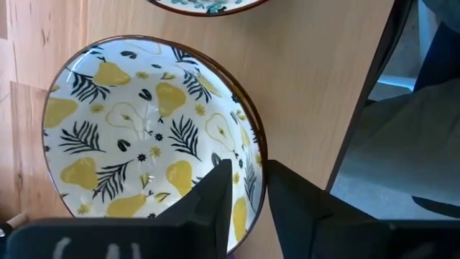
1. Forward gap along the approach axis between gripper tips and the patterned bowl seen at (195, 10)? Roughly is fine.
Around 19 mm
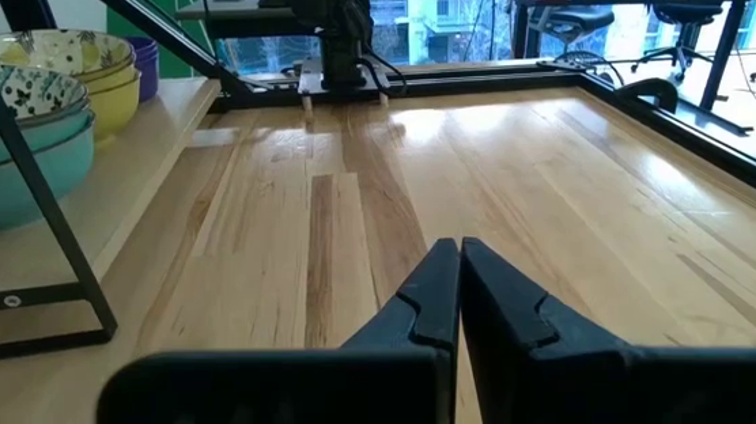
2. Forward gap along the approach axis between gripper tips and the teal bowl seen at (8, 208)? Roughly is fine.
Around 141 mm
